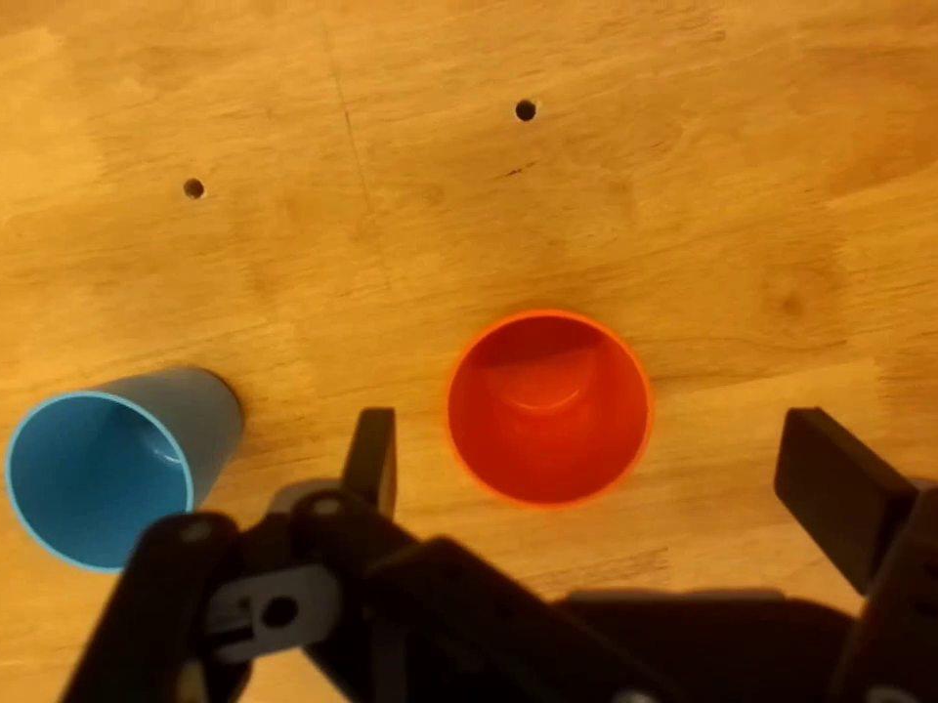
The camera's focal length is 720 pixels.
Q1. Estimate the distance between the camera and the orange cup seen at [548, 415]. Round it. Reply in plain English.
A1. In this image, the depth of the orange cup seen at [548, 415] is roughly 35 centimetres.

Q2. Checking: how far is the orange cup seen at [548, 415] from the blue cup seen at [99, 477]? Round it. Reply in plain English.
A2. The distance from the orange cup seen at [548, 415] to the blue cup seen at [99, 477] is 22 centimetres.

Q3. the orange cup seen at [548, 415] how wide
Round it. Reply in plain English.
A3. The orange cup seen at [548, 415] is approximately 8 centimetres in width.

